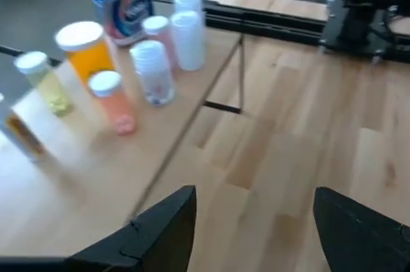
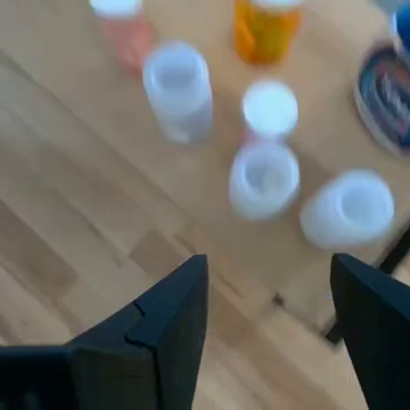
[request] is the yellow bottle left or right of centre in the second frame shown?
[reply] Right
